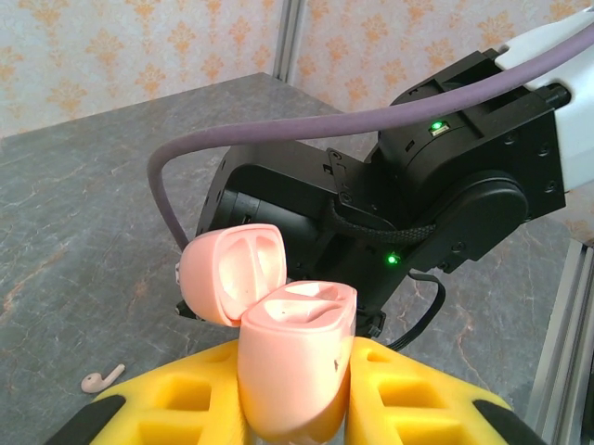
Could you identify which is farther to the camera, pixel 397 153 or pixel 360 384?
pixel 397 153

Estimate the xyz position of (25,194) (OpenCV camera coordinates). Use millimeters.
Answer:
(-323, -35, 437)

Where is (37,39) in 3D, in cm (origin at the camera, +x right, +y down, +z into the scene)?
(-34.3, -24.7, 48.6)

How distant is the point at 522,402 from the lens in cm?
35.3

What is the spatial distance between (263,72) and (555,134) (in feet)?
2.65

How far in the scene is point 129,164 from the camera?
51.5 cm

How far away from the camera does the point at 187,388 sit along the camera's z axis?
0.07 m

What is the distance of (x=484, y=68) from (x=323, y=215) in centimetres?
10.3

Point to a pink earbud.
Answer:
(100,378)

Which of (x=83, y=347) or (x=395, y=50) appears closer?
(x=83, y=347)

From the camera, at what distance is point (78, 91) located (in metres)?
0.56

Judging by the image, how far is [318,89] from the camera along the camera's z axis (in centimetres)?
86.1

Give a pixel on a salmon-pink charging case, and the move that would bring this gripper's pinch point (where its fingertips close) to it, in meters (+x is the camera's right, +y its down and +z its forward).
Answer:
(297, 366), offset (0.000, -0.009, -0.028)

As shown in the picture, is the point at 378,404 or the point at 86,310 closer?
the point at 378,404

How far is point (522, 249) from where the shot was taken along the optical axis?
535mm

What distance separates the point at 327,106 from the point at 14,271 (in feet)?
2.05

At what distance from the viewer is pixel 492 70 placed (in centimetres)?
17.0

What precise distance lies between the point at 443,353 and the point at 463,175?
291 mm

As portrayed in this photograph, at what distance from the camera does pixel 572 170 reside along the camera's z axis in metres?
0.15
